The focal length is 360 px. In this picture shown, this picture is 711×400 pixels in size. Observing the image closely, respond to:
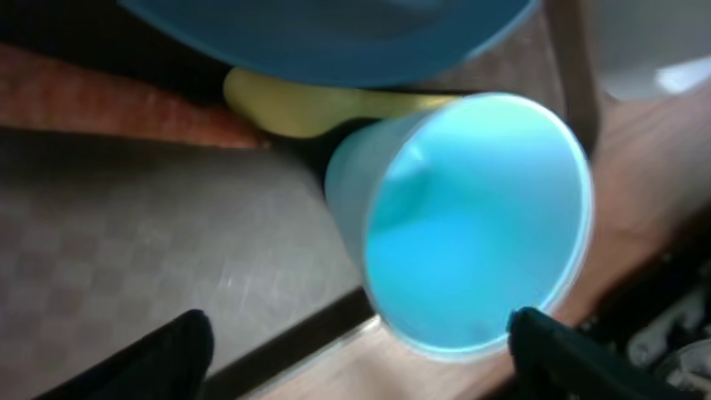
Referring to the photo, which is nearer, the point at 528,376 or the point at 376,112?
the point at 528,376

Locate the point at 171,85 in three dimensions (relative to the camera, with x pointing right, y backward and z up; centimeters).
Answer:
(-7.3, -14.0, 4.5)

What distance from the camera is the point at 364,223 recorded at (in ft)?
0.297

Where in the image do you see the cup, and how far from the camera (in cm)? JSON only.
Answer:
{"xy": [478, 222], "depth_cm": 14.5}

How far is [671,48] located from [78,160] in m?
0.265

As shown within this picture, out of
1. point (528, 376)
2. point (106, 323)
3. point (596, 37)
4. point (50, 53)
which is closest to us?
point (528, 376)

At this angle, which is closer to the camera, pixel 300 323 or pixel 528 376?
pixel 528 376

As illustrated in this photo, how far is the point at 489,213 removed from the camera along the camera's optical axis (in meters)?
0.140

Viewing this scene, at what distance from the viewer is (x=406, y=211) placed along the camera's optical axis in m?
0.177

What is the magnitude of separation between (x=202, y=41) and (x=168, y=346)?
0.258 feet

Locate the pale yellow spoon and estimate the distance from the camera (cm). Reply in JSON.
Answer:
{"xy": [300, 106], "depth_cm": 15.3}

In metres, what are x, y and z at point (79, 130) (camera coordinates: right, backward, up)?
(-0.095, -0.122, 0.024)

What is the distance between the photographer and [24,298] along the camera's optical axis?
5.52 inches

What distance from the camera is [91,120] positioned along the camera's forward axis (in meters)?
0.119

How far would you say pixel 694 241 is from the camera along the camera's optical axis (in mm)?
269

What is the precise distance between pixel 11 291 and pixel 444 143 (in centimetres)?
18.2

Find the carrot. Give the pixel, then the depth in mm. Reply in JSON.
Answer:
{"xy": [111, 106], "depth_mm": 118}

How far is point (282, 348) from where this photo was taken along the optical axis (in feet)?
0.578

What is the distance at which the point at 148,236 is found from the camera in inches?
5.88

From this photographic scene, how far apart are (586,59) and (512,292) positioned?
0.142m
